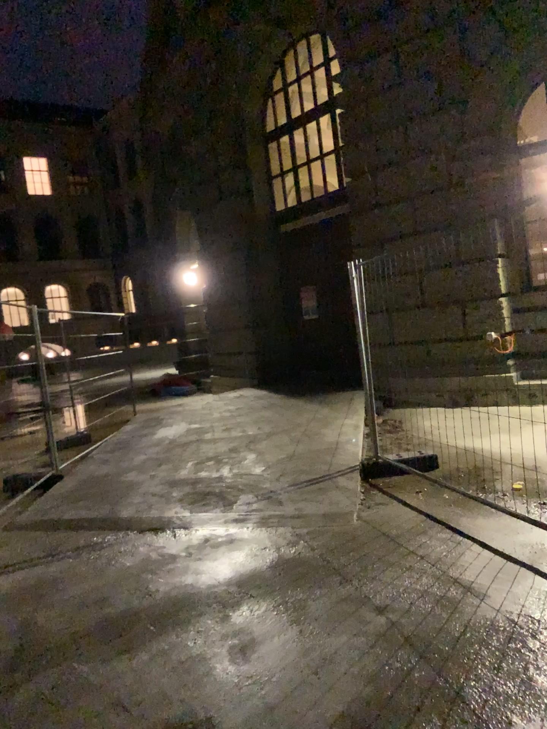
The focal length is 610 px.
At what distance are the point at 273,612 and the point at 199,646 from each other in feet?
1.37

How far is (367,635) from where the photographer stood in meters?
2.68

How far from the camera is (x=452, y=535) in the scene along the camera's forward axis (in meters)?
3.78

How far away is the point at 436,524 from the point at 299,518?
0.97 metres

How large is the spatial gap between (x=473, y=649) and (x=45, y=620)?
2134mm

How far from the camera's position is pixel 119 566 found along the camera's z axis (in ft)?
12.6

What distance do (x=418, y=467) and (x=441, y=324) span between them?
111cm

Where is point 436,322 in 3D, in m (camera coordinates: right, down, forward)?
(1.15, -0.24, 4.28)

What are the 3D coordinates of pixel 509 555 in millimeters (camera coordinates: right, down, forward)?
(1325, 1108, 3387)

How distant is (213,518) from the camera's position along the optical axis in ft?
15.0

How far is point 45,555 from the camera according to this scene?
420cm

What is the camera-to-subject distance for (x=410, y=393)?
4.78 metres

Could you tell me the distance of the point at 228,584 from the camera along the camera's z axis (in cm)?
338

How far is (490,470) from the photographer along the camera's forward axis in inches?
153

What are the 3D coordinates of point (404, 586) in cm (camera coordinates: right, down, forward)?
(68, 118, 312)

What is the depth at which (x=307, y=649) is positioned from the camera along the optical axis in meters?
2.62

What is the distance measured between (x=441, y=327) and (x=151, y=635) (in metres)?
2.68
